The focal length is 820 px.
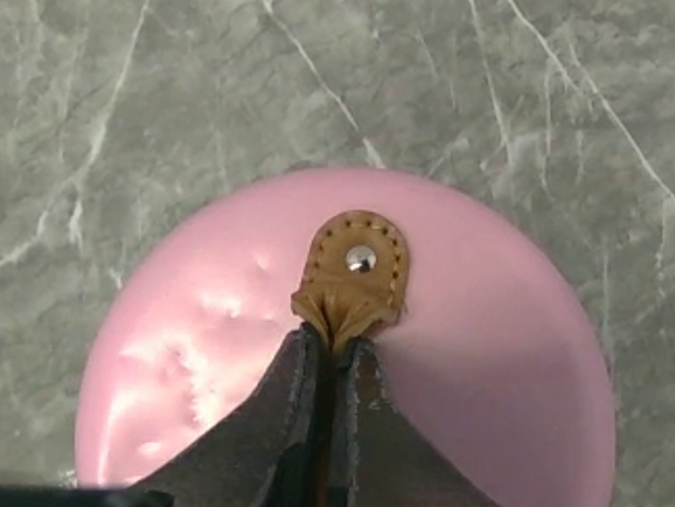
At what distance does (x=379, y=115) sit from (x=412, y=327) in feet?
0.79

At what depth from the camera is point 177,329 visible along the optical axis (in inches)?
6.13

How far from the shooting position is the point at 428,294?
0.518 feet

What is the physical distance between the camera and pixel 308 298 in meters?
0.15

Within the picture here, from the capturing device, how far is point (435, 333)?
6.16 inches

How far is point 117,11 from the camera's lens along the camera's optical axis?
0.40 meters

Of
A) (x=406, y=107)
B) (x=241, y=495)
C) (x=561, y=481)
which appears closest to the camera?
(x=241, y=495)

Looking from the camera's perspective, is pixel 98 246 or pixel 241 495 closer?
pixel 241 495

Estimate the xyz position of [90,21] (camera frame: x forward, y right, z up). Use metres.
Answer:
(0.401, -0.120, 0.113)

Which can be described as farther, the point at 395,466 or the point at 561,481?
the point at 561,481

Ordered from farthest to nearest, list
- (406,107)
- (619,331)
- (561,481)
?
(406,107) → (619,331) → (561,481)

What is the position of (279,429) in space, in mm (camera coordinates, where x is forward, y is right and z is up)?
(98, -7, -21)

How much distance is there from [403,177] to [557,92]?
0.24 m

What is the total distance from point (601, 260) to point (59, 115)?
263 millimetres

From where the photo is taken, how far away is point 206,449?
3.62 inches

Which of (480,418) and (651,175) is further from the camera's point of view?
(651,175)

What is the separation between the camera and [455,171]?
37.6 cm

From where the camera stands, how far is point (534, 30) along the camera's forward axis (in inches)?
15.21

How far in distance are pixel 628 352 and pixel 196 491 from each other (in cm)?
31.3

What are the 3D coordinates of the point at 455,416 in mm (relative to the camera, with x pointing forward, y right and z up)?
(154, 23, -31)

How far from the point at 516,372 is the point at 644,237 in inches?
9.30

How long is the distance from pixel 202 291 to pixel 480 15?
0.915ft

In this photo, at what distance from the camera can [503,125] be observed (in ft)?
1.24
